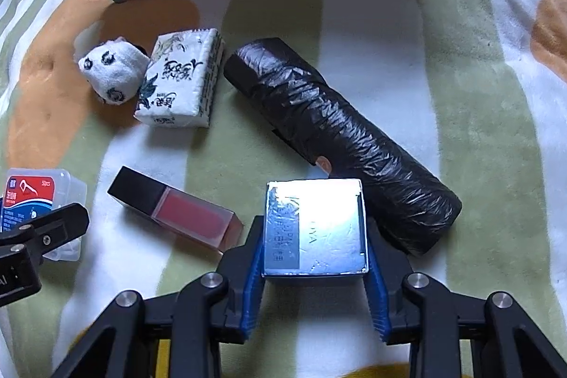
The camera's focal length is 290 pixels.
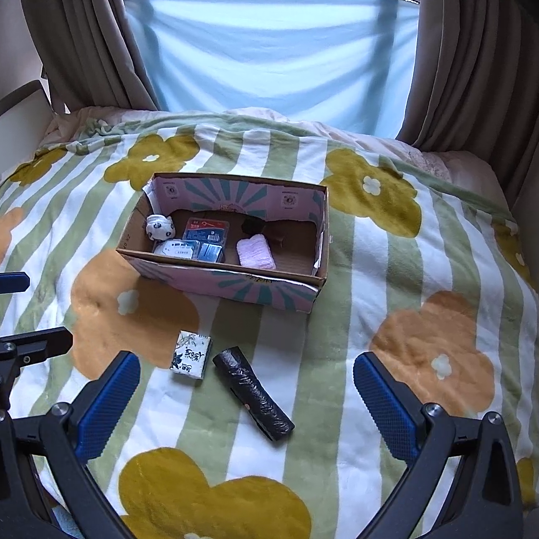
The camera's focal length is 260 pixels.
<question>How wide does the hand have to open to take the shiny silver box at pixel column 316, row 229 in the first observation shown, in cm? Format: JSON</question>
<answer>{"value_cm": 4}</answer>
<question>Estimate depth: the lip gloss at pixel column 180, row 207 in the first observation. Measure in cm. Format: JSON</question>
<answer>{"value_cm": 13}</answer>
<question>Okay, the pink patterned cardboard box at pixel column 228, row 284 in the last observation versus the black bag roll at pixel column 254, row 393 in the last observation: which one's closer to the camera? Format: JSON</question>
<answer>{"value": "black bag roll"}</answer>
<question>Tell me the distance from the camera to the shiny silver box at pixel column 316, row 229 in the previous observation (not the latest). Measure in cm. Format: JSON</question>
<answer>{"value_cm": 10}</answer>
